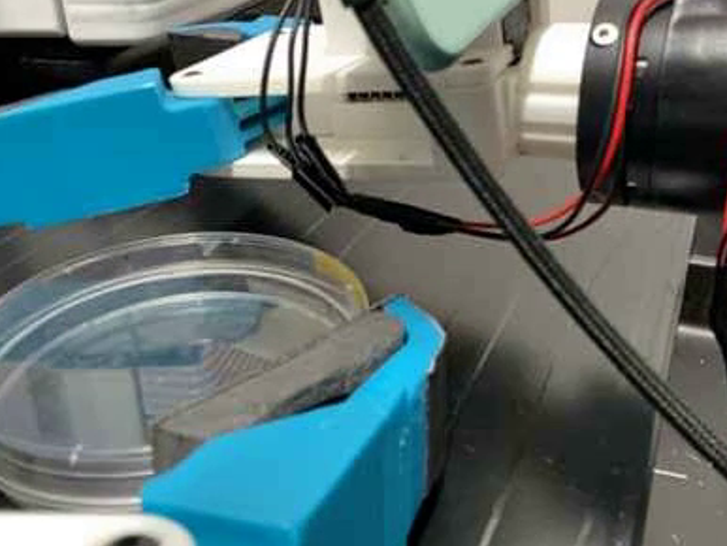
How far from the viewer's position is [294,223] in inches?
11.48

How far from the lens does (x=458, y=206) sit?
1.011 feet

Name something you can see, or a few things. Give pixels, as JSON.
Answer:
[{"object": "clear petri dish", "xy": [96, 371]}, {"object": "cable", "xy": [567, 285]}]

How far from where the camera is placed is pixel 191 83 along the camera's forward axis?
22.4 centimetres

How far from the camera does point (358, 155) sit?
0.703 ft

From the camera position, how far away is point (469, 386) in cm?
20.1

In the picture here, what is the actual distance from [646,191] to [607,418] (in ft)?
0.171

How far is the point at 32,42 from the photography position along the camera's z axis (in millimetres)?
378

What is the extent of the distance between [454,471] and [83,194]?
122mm

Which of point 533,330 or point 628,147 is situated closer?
point 628,147

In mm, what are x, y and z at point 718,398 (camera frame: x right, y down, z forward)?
(183, 64, 432)

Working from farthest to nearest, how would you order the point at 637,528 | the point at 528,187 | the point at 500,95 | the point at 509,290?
the point at 528,187, the point at 509,290, the point at 500,95, the point at 637,528

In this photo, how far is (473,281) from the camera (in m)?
0.249

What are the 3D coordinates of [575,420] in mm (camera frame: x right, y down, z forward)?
(47, 33, 189)

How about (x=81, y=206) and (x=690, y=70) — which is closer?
(x=690, y=70)

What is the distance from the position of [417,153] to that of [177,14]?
21.9 cm

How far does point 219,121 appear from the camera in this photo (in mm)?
225
